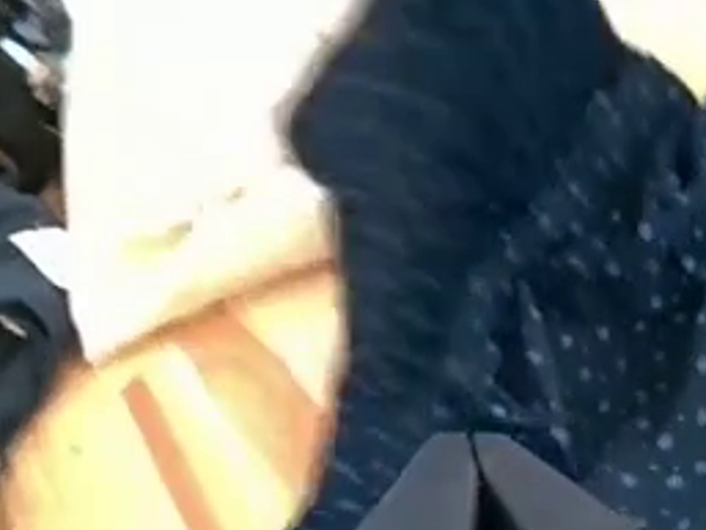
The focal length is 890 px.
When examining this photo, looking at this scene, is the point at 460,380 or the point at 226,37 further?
the point at 226,37

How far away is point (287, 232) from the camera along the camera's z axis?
45.8 centimetres

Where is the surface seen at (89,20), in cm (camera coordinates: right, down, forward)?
(-17.9, -16.5, 62.6)

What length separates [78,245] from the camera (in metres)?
0.549

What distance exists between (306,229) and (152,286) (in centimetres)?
10.0

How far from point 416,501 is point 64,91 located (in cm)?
58.3

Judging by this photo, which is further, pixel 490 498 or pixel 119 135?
pixel 119 135

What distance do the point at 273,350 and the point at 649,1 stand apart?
26.5cm

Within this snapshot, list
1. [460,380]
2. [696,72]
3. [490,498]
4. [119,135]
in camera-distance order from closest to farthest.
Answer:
1. [490,498]
2. [460,380]
3. [696,72]
4. [119,135]

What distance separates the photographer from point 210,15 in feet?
1.806

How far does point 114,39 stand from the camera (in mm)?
595

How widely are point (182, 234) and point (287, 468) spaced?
0.140 meters

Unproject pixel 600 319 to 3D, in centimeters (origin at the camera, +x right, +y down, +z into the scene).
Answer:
(9.4, 2.1, 33.3)

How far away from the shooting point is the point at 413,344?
1.103ft

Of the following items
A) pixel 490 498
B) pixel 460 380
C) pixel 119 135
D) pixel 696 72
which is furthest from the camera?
pixel 119 135

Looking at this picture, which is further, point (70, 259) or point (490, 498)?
point (70, 259)

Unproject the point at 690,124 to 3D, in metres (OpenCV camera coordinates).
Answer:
(0.133, -0.055, 0.350)

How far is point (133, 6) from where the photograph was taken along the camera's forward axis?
60.7 centimetres

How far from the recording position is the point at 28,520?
0.482m

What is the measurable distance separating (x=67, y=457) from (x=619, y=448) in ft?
1.026

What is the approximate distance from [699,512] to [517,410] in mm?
71

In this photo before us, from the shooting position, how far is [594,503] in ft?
0.264

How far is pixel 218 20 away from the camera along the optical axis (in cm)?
53.6
